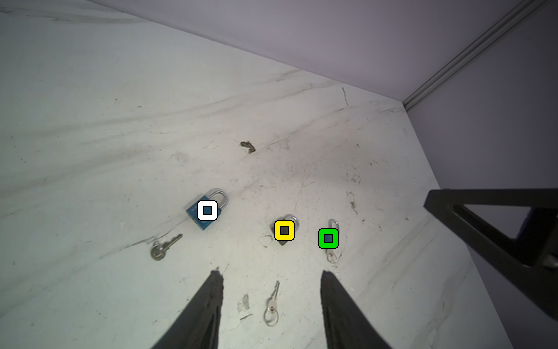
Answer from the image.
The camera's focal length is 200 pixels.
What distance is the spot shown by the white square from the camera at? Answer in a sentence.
I'd estimate 29.6 cm.
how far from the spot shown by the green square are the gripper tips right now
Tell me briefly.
Approximately 28.9 cm.
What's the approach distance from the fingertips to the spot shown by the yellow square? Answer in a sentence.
That'd be 19.3 cm.
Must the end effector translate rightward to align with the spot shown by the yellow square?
Yes.
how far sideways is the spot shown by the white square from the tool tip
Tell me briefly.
About 9.8 cm left.
